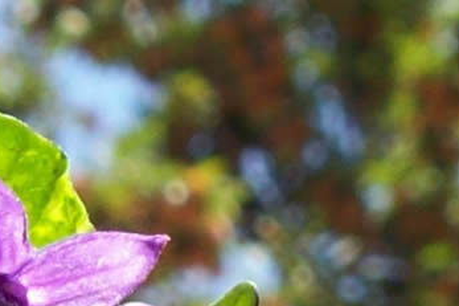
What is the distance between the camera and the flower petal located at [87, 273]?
That's 6.7 in.

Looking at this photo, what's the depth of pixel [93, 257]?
6.6 in or so.

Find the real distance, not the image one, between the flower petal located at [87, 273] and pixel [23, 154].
~0.5 in

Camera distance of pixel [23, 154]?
About 7.0 in from the camera.

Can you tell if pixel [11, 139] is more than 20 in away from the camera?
Nope

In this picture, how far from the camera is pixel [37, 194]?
Approximately 7.1 in.

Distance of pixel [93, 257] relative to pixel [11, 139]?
Around 0.5 in.

